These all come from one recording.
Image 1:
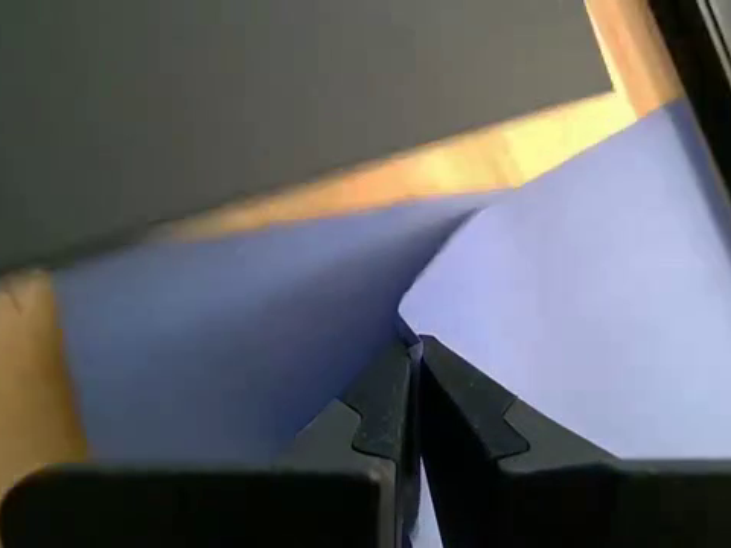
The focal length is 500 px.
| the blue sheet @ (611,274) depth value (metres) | 0.227 |
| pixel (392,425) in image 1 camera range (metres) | 0.065 |
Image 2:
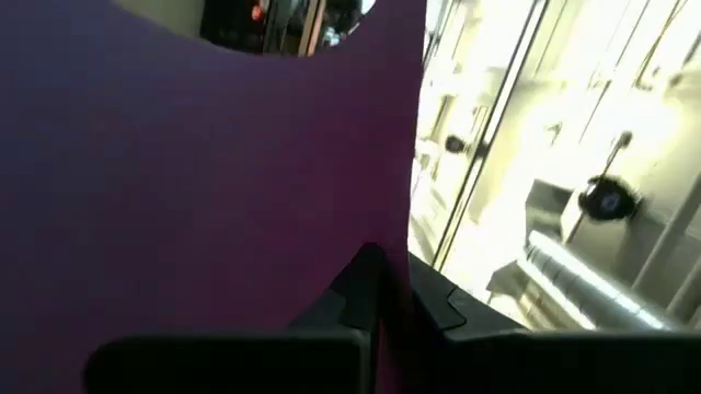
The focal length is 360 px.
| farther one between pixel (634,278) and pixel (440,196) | pixel (440,196) |
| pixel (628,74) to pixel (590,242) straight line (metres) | 1.293 |
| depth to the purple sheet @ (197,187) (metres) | 0.166 |
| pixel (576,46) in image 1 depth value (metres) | 0.240 |
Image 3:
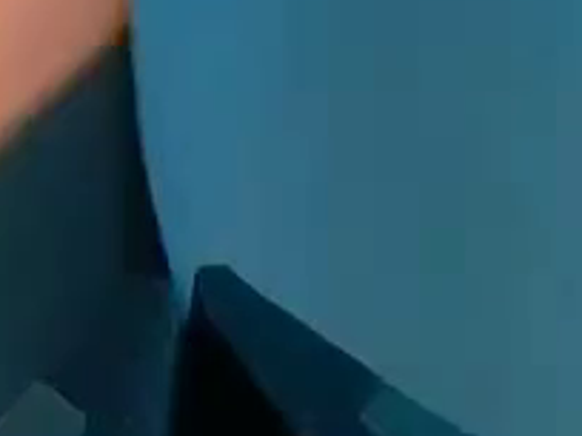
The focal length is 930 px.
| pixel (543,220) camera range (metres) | 0.162 |
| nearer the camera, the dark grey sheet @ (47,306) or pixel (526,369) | dark grey sheet @ (47,306) |
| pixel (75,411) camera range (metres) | 0.068 |
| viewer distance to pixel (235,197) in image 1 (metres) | 0.150 |
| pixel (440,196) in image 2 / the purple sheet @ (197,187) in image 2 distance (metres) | 4.119 |
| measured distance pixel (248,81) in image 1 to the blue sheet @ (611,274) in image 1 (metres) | 0.178 |
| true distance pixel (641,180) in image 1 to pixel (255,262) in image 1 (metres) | 0.204 |
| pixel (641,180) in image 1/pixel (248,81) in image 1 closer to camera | pixel (248,81) in image 1 |
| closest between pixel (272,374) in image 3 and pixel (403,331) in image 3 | pixel (272,374) in image 3 |
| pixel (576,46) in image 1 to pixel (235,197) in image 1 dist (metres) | 0.191 |
